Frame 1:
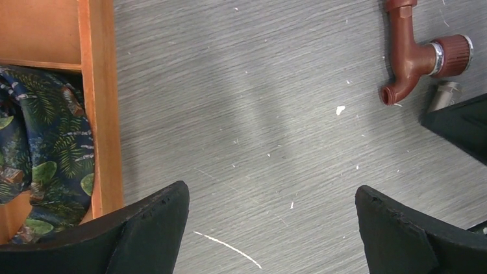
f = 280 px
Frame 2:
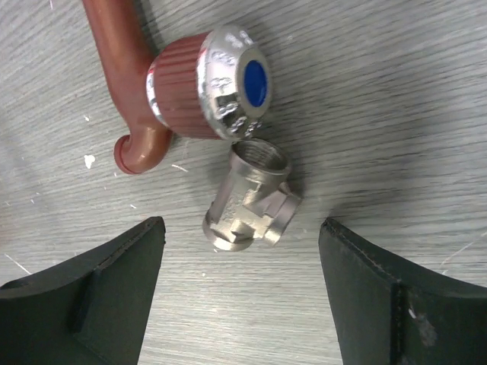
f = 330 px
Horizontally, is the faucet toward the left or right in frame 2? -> left
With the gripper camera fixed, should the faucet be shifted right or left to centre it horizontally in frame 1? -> left
